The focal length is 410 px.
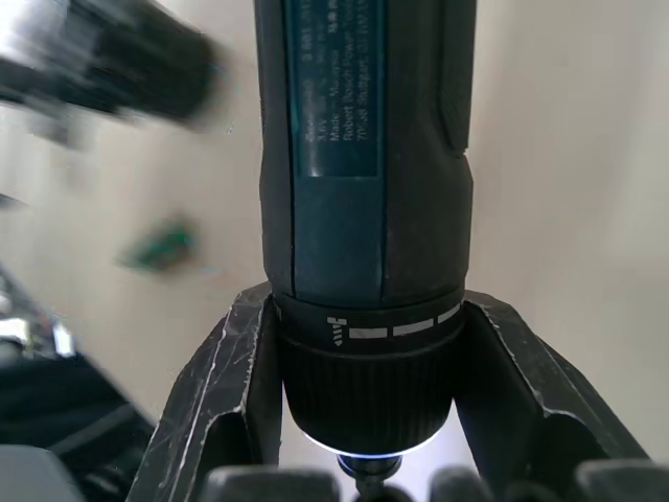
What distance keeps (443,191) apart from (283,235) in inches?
1.05

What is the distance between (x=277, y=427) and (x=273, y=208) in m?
0.04

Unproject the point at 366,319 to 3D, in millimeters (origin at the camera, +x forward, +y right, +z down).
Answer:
(66, 5, 12)

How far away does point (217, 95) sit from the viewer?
192mm

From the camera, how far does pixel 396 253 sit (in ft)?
0.21

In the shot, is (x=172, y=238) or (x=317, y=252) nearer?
(x=317, y=252)

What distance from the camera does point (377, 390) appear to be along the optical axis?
0.238 feet

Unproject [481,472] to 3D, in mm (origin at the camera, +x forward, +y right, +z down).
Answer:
(74, 27, 41)

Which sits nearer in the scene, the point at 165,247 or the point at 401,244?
the point at 401,244

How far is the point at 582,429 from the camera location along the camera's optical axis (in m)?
0.06

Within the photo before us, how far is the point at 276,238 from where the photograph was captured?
70 mm

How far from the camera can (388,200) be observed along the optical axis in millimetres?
62

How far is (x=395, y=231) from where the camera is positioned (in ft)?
0.21

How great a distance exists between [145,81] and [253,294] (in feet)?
0.49

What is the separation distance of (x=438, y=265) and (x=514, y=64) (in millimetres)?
60

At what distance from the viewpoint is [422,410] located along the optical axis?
7.8cm

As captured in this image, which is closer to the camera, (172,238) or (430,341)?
(430,341)

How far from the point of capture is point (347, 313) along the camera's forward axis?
0.219 feet

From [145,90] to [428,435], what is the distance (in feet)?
0.61

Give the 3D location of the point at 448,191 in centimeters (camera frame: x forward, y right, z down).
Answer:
(6.5, 1.8, -0.9)
